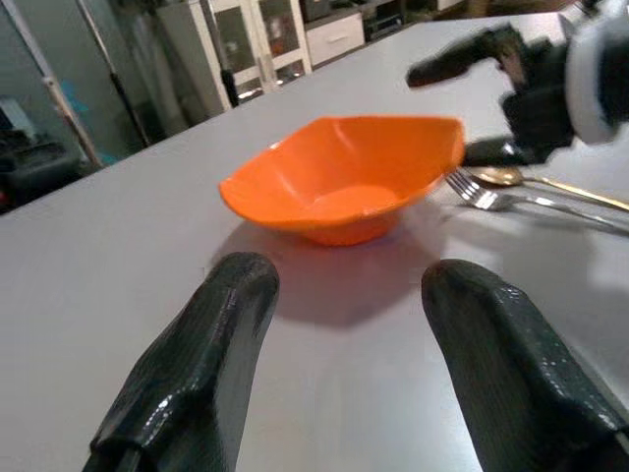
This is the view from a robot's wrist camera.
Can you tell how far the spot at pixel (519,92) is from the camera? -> It's about 22.7 cm away.
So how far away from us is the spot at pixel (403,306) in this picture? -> Maybe 24.3 cm.
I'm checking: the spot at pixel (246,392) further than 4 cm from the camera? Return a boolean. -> True
